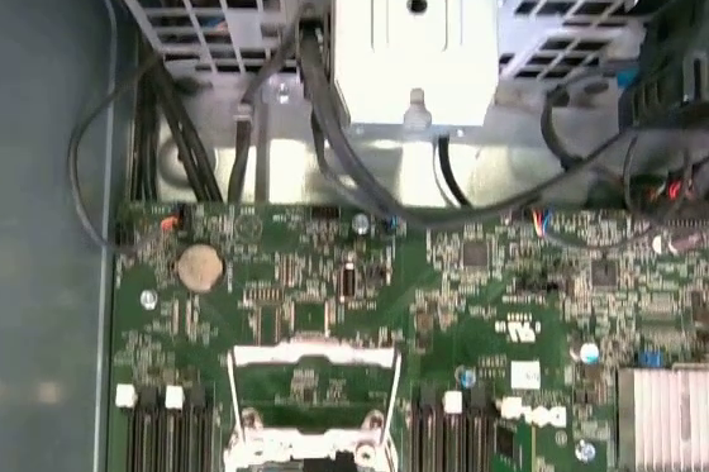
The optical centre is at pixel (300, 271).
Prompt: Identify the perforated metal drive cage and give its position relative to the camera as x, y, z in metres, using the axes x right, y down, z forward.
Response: (0.091, -0.094, 0.180)

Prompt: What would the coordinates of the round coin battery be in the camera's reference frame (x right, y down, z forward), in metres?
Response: (-0.043, -0.001, 0.220)

